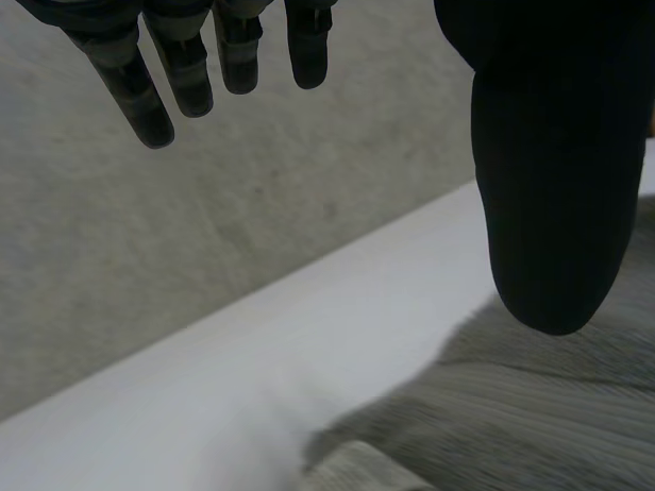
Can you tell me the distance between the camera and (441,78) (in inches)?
33.66

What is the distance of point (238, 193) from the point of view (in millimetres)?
678

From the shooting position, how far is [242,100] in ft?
2.215

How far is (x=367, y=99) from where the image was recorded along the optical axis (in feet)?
2.556

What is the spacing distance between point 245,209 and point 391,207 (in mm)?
289

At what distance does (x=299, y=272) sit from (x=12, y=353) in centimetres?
41.8

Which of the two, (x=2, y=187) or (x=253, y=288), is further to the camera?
(x=253, y=288)

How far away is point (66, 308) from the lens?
22.70 inches

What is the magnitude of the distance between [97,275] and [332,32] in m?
0.563

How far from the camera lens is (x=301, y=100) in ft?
2.363

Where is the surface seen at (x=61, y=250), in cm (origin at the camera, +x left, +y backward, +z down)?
(37.0, -57.2, 0.7)

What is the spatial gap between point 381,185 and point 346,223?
0.347ft

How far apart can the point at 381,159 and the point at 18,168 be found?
57.4 cm

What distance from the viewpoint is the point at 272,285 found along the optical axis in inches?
27.06

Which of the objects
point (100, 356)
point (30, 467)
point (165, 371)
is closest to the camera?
point (30, 467)

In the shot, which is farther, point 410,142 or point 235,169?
point 410,142

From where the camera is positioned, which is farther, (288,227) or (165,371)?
(288,227)

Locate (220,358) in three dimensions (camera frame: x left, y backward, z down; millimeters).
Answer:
(122, -473, 129)

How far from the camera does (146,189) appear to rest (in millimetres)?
617

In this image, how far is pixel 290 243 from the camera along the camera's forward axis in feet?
2.365

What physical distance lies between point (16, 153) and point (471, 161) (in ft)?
2.650

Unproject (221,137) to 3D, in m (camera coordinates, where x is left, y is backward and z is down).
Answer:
(0.169, -0.663, -0.172)

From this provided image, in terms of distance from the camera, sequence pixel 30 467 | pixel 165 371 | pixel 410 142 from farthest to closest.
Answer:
1. pixel 410 142
2. pixel 165 371
3. pixel 30 467
